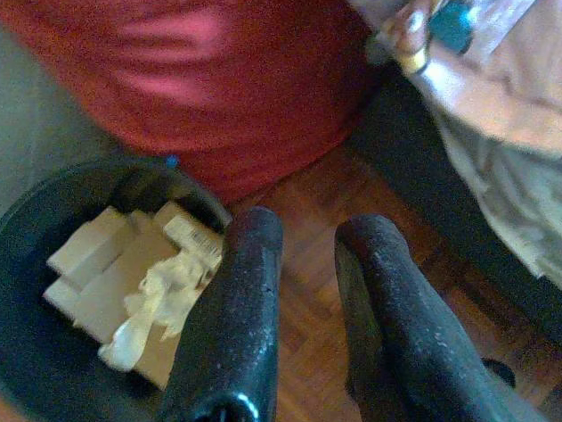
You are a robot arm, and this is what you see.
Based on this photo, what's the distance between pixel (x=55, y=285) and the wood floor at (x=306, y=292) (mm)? Around 386 mm.
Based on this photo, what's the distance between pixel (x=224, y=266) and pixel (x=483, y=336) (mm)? Around 698 mm.
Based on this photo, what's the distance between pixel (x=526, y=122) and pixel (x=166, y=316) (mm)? Around 457 mm.
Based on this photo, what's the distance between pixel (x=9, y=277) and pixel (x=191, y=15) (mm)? Around 364 mm.
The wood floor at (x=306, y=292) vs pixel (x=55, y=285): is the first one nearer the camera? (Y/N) N
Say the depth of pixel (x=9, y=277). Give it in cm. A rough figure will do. It's about 42 cm away.
